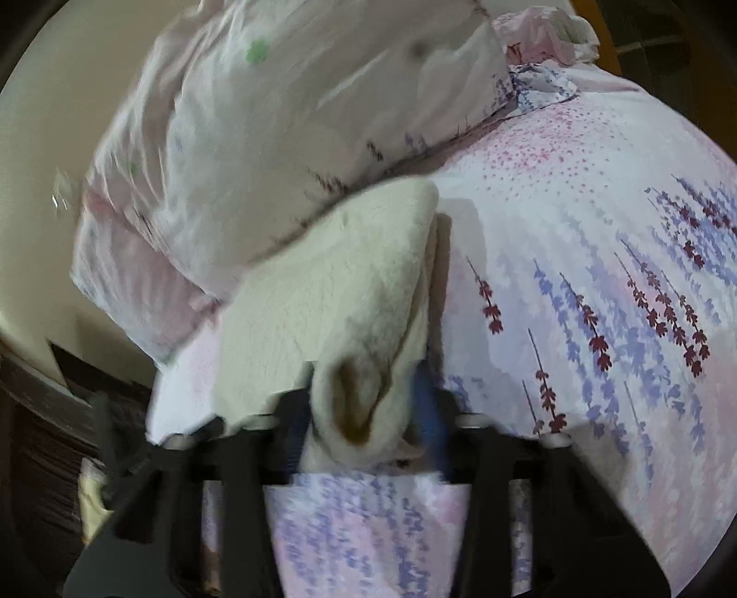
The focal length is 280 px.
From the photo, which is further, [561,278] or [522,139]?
[522,139]

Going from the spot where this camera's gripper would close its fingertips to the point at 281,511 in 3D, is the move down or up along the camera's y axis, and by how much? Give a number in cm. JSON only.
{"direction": "down", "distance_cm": 13.7}

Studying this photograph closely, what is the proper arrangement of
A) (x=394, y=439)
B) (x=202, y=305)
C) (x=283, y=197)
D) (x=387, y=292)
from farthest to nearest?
(x=202, y=305) → (x=283, y=197) → (x=387, y=292) → (x=394, y=439)

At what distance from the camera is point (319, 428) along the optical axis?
9.4 cm

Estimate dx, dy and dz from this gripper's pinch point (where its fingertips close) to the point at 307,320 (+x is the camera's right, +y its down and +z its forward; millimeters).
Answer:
(-41, -23, 59)

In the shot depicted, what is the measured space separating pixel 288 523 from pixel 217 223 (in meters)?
0.310

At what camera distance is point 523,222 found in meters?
0.165

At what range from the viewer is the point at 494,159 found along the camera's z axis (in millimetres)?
206

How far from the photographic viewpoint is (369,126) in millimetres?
213

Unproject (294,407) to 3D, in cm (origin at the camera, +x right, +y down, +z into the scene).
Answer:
(-2.4, 3.5, 8.7)

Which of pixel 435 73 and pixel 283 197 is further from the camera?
pixel 283 197

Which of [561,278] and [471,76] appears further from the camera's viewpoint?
[471,76]

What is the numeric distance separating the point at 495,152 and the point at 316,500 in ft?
1.044

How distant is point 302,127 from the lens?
201 mm

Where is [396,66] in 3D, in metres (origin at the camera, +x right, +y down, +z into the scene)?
(0.024, -0.188, 0.169)

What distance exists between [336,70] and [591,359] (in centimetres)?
25.5

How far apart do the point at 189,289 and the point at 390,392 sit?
1.656 ft

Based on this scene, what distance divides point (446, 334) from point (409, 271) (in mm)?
52

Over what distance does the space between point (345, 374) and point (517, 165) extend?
0.675 feet

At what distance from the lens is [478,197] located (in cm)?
20.1

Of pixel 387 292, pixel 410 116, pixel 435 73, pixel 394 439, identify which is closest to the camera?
pixel 394 439

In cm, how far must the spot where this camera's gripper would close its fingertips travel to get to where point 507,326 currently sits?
8.2

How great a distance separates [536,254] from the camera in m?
0.150

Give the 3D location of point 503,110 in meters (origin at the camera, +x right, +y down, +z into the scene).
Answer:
(0.139, -0.195, 0.216)

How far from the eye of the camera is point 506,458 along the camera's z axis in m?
0.058

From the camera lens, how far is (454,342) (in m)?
0.162

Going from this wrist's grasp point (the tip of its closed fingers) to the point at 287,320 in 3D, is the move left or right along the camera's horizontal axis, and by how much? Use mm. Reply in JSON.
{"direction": "left", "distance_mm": 61}
